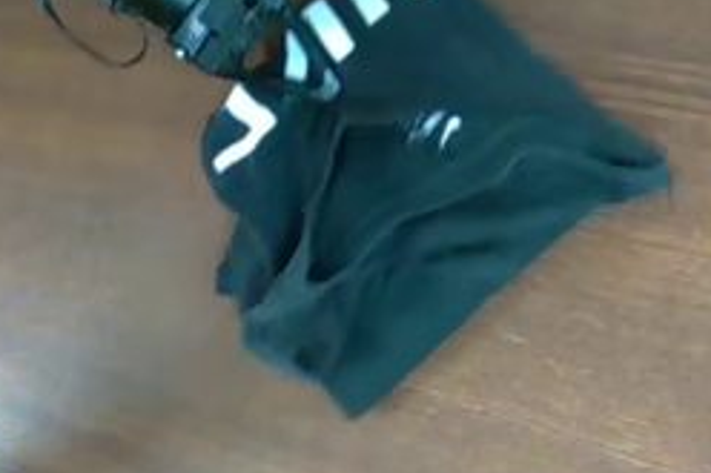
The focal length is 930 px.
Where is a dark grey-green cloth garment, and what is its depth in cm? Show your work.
Location: (405, 187)
Opposite edges: (223, 294), (537, 58)
Size in the image = sqrt((537 - 223)^2 + (294 - 58)^2) = 393 px
True size: about 22.5 cm
Depth = focal length * true size / size in the image = 930 * 22.5 / 393 = 53.2 cm
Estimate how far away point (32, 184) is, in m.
0.65
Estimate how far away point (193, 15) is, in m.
0.49
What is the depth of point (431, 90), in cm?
52.3
